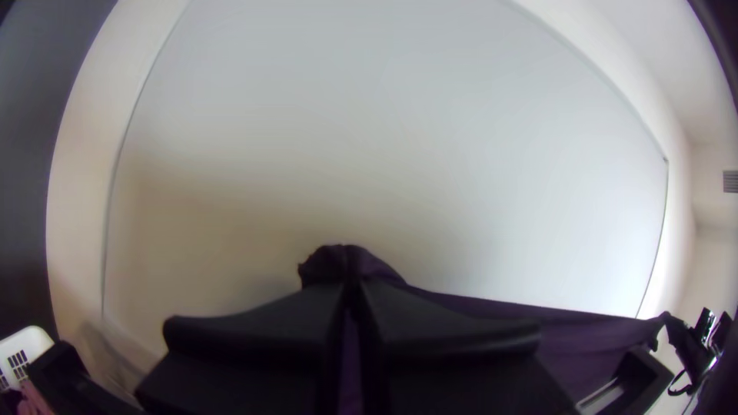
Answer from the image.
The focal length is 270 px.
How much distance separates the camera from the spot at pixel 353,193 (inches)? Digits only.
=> 18.9
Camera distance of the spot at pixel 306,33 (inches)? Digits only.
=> 18.0
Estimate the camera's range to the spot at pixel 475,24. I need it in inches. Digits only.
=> 17.3
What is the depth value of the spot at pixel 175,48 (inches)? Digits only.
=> 17.2
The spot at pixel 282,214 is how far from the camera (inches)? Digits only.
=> 19.3
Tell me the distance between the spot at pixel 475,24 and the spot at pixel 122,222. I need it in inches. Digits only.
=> 38.7
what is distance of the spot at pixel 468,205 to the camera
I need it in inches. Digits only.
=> 18.5
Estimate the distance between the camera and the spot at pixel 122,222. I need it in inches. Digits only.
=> 19.5
